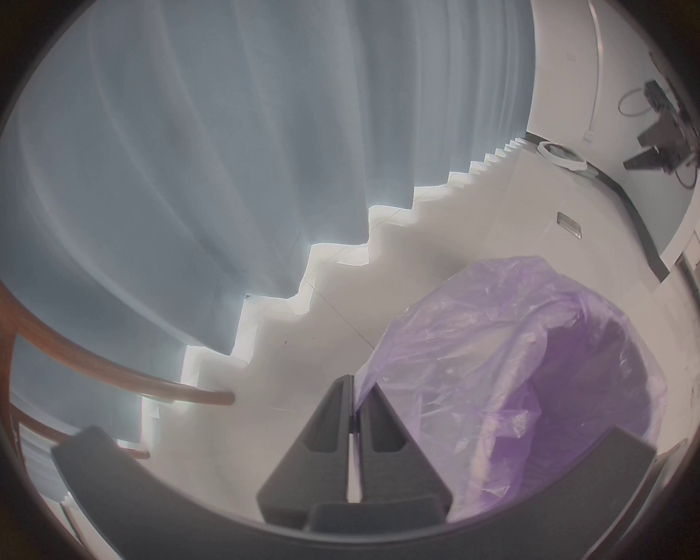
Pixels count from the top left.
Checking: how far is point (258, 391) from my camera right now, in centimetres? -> 31.3cm
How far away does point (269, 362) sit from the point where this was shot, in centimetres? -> 34.6cm
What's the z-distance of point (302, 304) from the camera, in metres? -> 0.417m
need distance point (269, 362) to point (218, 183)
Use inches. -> 12.8in
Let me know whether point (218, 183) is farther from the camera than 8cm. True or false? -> true
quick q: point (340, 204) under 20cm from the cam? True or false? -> false
